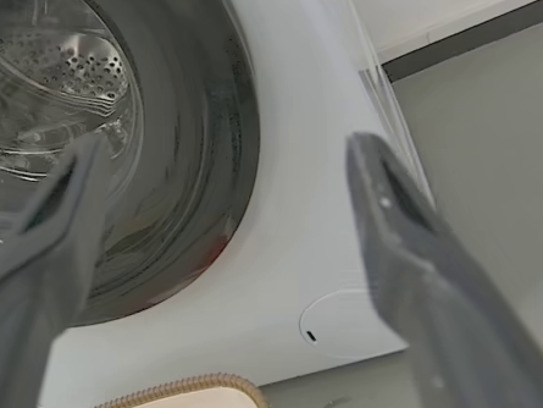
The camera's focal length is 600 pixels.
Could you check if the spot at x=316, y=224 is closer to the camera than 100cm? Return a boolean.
true

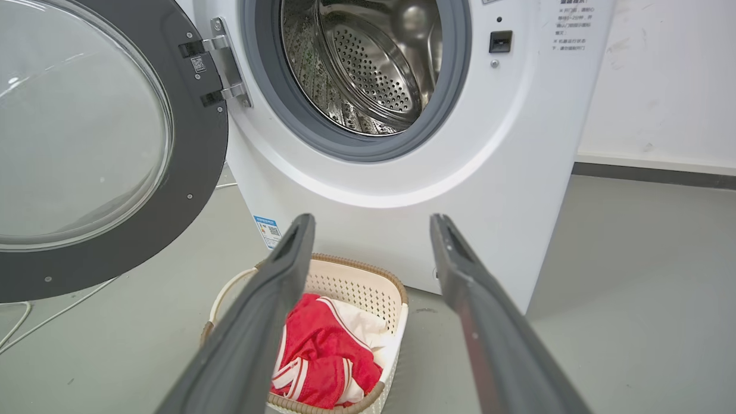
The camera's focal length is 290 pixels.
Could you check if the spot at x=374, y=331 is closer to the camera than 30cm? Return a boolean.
false

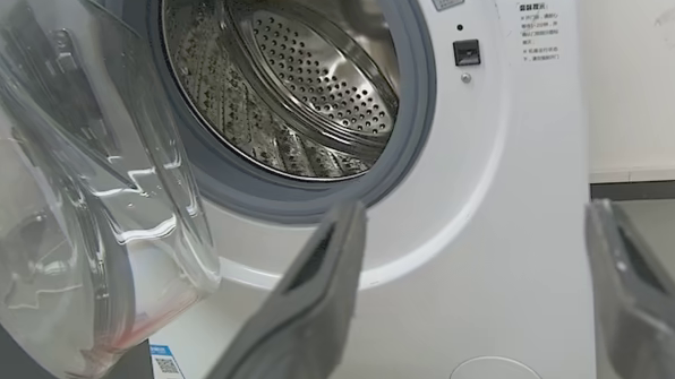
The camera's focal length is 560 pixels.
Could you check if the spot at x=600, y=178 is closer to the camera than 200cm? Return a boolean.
true

